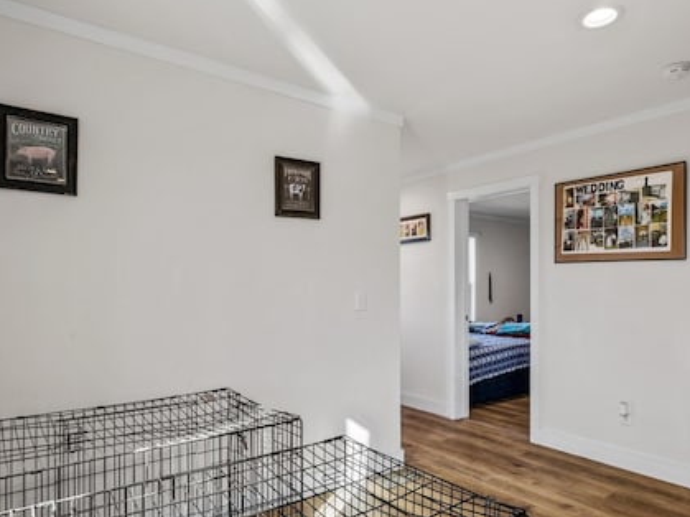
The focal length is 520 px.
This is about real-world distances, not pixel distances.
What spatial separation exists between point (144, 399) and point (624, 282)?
9.48 ft

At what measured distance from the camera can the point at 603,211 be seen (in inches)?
133

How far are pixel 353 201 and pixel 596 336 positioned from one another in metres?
1.88

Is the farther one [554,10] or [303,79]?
[303,79]

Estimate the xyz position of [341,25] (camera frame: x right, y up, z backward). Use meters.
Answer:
(-0.01, 0.98, -2.29)

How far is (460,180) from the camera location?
447 centimetres

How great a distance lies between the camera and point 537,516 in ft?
8.37

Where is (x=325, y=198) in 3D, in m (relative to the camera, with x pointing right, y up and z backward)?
(-0.11, 0.34, -3.04)

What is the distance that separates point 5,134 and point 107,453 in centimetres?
135

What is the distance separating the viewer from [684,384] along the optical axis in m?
2.94

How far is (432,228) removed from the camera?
4.68 m

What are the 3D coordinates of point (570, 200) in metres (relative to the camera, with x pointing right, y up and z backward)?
(1.58, 0.40, -3.57)

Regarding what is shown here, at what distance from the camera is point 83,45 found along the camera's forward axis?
7.74 feet

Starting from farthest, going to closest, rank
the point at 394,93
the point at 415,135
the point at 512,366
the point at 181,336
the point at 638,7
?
the point at 512,366
the point at 415,135
the point at 394,93
the point at 181,336
the point at 638,7

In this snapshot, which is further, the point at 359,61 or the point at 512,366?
the point at 512,366

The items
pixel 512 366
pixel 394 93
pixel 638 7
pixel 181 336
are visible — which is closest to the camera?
pixel 638 7

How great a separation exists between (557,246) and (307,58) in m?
2.18

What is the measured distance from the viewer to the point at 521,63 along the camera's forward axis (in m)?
2.58

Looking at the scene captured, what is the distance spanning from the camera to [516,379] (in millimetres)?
5298

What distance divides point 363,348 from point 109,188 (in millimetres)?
1603

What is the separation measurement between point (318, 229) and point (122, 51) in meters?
1.25

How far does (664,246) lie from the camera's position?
10.00ft

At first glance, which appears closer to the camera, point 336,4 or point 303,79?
point 336,4
